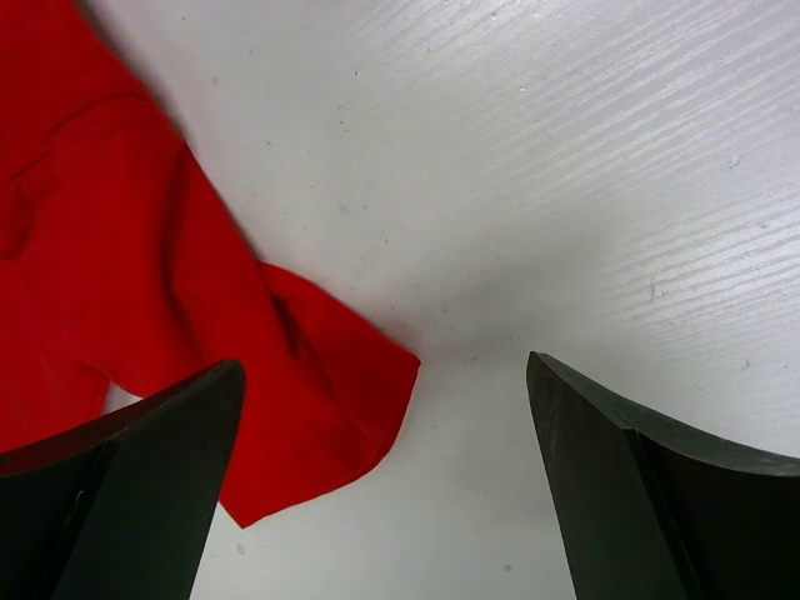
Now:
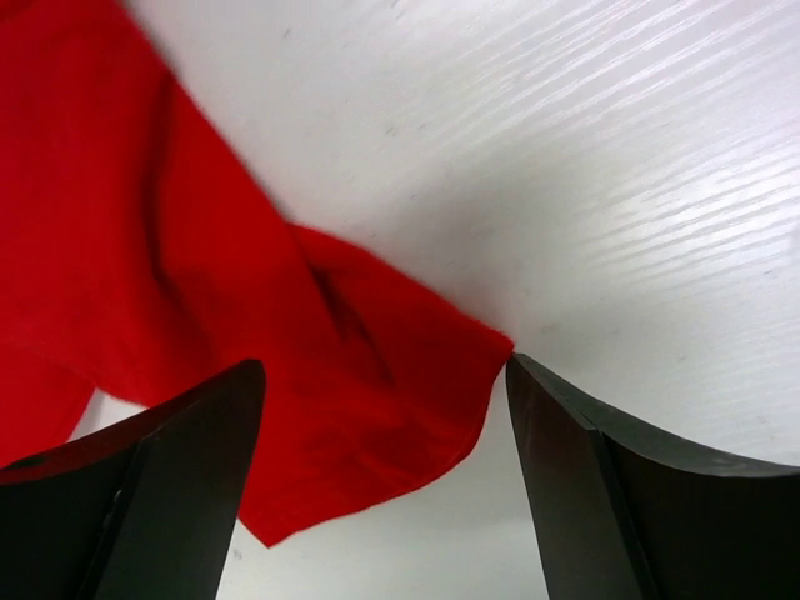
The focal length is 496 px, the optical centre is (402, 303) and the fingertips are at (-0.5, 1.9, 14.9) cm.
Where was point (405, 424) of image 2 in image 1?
[343, 424]
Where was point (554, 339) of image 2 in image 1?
[477, 365]
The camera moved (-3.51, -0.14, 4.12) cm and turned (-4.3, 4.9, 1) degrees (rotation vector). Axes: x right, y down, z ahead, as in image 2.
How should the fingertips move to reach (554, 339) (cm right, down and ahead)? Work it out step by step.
In image 1: (477, 365)
Lens distortion: small
Without the rotation = (477, 365) rotated by (4.3, -4.9, -1) degrees = (434, 326)
Shift in x = 434 - 554 = -120 px
Pixels from centre = 434 - 402 = 32 px
Depth = (focal length * move right - pixels from centre * move ahead) / shift = (496 * (-3.51) - 32 * 4.12) / (-120) = (-1740.96 - 131.84) / (-120) = -1872.8 / (-120) = 15.6 cm
Right of the camera = (x - centre x) * depth / focal length = (554 - 402) * 15.6 / 496 = 4.8 cm
Down from the camera = (y - centre y) * depth / focal length = (339 - 303) * 15.6 / 496 = 1.1 cm
Offset = (right, down, depth) - fingertips = (4.8, 1.1, 15.6) - (-0.5, 1.9, 14.9) = (5.3, -0.8, 0.7) cm
Between the fingers? no
